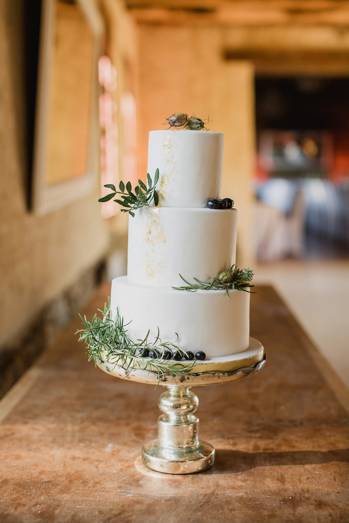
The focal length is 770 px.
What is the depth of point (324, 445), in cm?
147.2
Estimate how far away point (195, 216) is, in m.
1.310
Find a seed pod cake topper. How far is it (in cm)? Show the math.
Location: (187, 122)
Edges: (166, 118), (208, 121)
Apparent size = √((208 − 166)² + (121 − 118)²) = 42 px
True size ≈ 7.4 cm
Distance from the camera = focal length × true size ÷ apparent size = 770 × 7.4 ÷ 42 = 135.7 cm
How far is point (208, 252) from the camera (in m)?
1.323
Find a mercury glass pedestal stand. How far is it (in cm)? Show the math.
Location: (183, 407)
Edges: (146, 465), (251, 338)
Apparent size = √((251 − 146)² + (465 − 338)²) = 165 px
True size ≈ 29.5 cm
Distance from the camera = focal length × true size ÷ apparent size = 770 × 29.5 ÷ 165 = 137.7 cm
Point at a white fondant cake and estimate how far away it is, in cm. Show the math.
Location: (183, 251)
Edges: (181, 130), (184, 349)
Apparent size = √((184 − 181)² + (349 − 130)²) = 219 px
True size ≈ 37.6 cm
Distance from the camera = focal length × true size ÷ apparent size = 770 × 37.6 ÷ 219 = 132.2 cm
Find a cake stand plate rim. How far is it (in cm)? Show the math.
Location: (200, 376)
Edges: (101, 368), (263, 365)
Apparent size = √((263 − 101)² + (368 − 365)²) = 162 px
True size ≈ 27.2 cm
Distance from the camera = focal length × true size ÷ apparent size = 770 × 27.2 ÷ 162 = 129.3 cm
